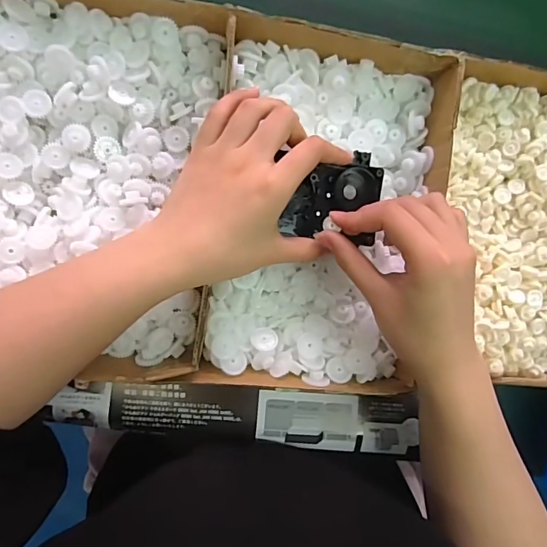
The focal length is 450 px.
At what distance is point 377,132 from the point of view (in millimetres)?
363

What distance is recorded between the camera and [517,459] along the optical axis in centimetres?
32.4

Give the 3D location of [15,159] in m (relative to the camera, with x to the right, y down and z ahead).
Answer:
(-0.189, -0.083, 0.331)

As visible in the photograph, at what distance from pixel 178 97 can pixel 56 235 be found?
142 mm

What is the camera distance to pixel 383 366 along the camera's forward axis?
365 millimetres

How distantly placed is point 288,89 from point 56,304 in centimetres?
22.5

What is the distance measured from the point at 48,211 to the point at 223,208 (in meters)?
0.15

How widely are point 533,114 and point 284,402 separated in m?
0.31

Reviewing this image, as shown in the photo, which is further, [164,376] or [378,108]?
[378,108]

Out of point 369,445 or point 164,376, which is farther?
point 369,445

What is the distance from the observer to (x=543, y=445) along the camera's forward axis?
0.42 m

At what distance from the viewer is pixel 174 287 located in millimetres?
290

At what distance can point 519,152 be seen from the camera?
0.38m

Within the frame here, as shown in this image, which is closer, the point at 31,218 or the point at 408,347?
the point at 408,347

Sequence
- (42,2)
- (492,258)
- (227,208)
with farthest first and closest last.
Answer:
(492,258) → (42,2) → (227,208)

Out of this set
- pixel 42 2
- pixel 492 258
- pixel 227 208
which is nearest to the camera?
pixel 227 208

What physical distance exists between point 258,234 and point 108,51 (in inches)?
7.03

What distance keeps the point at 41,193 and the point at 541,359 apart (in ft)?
1.43

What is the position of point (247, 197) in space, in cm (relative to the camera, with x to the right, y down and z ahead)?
(-1.6, -4.8, 28.8)

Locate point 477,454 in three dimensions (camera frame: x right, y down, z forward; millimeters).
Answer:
(140, 124, 306)

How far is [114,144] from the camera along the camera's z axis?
0.35 metres

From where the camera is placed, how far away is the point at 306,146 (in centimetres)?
30.0

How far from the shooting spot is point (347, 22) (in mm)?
399
